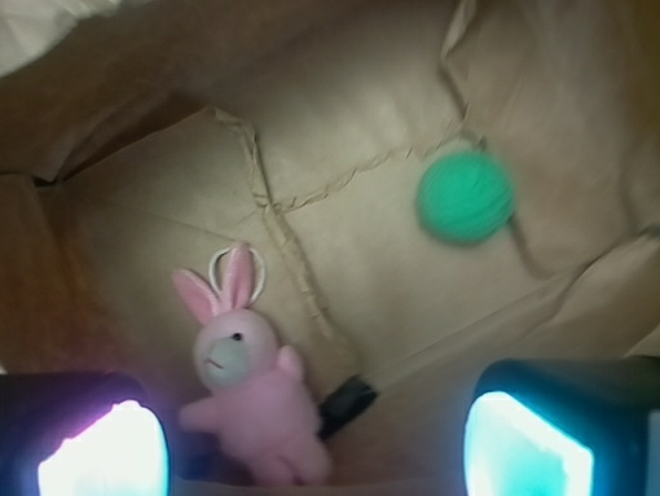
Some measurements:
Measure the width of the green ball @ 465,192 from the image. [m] About 0.040 metres
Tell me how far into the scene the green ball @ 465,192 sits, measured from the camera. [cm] About 17.8 centimetres
